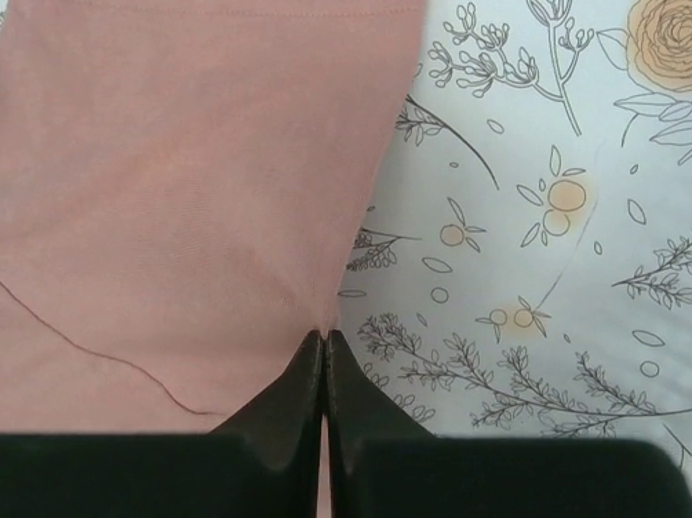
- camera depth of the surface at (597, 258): 7.7 inches
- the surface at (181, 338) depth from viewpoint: 8.4 inches
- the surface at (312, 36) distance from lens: 7.8 inches
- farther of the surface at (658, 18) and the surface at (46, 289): the surface at (46, 289)
